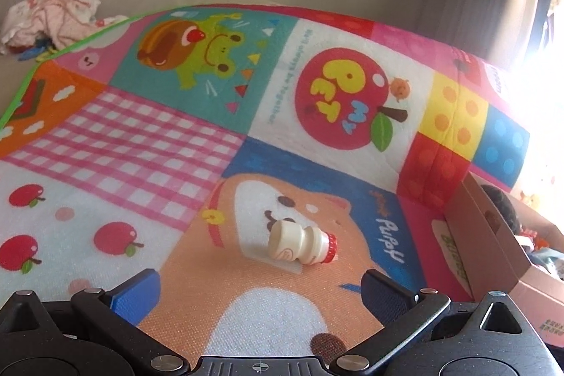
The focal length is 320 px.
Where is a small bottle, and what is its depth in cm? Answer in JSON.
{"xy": [290, 243], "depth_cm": 19.9}
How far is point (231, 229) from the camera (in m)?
0.225
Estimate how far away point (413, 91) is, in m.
0.359
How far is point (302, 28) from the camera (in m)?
0.373
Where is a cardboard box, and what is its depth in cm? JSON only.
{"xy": [493, 243], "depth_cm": 23.2}
